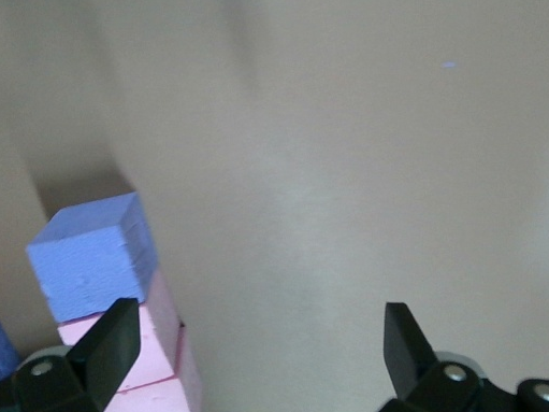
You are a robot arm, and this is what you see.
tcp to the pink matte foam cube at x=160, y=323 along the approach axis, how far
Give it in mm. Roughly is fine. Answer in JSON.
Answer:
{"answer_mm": 126}
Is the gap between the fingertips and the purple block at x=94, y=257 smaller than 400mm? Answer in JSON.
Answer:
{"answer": true}
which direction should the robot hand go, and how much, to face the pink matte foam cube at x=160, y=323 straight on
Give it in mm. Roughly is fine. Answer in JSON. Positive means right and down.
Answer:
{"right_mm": -81, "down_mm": 61}
